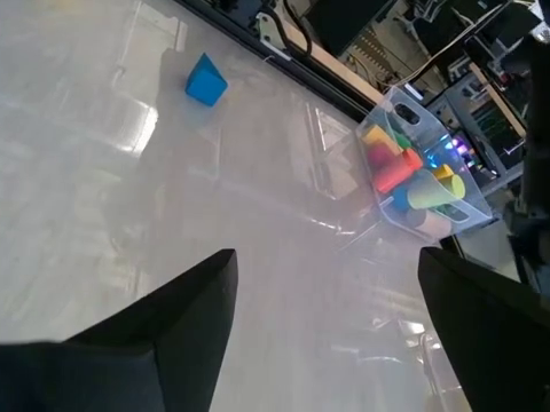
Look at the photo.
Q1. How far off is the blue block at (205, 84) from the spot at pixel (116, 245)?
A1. 18.0 centimetres

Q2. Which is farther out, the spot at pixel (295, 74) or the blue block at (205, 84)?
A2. the spot at pixel (295, 74)

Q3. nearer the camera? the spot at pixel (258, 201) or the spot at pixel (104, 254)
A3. the spot at pixel (104, 254)

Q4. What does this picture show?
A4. It shows a robot gripper's view of a glossy light surface with a blue block and a clear bin of colourful objects.

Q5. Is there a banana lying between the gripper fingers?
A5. No, there isn't.

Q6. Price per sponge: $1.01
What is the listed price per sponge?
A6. $1.01

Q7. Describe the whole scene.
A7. A pale, shiny surface fills most of the view, with a small blue pointed block lying on it and the dark gripper fingers reaching in from the bottom. Toward the upper right, a clear plastic bin holds colourful objects in red, yellow, blue and other colours. Behind it is a cluttered area with cables and dark equipment.

